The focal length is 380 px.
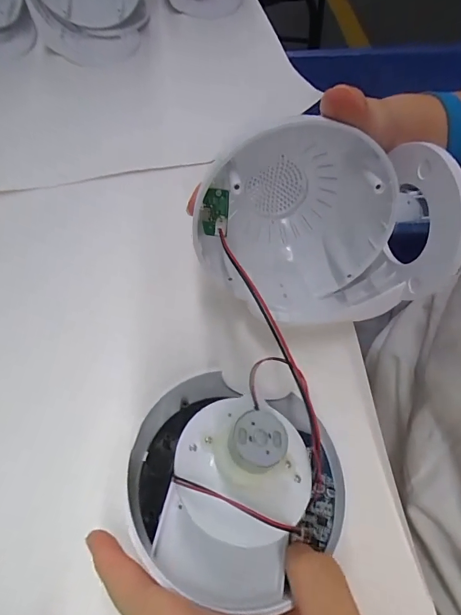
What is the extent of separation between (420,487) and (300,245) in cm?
16.6

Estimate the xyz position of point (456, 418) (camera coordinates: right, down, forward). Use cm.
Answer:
(12.7, 6.2, 21.9)

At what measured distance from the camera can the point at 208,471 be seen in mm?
173

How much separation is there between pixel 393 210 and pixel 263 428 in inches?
5.28

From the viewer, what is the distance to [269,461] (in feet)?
0.519

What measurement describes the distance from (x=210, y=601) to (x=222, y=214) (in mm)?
183

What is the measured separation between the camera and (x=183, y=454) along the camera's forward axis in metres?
0.176

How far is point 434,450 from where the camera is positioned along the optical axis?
0.769 feet

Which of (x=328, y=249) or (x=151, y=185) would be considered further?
(x=151, y=185)

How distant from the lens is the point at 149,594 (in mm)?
152

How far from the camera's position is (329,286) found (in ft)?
0.795

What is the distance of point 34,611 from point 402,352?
292mm

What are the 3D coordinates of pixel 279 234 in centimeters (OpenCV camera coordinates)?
(3.3, -4.9, 25.7)

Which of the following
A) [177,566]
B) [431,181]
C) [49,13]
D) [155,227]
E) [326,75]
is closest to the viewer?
[177,566]

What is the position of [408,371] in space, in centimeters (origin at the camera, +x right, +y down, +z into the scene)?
(14.2, 5.1, 31.1)

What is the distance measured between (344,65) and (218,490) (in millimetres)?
755

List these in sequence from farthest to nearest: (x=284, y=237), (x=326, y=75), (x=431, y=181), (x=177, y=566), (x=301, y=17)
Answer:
1. (x=301, y=17)
2. (x=326, y=75)
3. (x=284, y=237)
4. (x=431, y=181)
5. (x=177, y=566)

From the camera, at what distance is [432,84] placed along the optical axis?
0.715 meters

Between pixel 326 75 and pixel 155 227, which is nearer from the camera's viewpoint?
pixel 155 227

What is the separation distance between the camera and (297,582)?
0.150 meters

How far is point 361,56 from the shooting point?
2.173 feet

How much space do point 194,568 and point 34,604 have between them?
0.289 feet

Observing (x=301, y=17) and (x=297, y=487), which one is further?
(x=301, y=17)
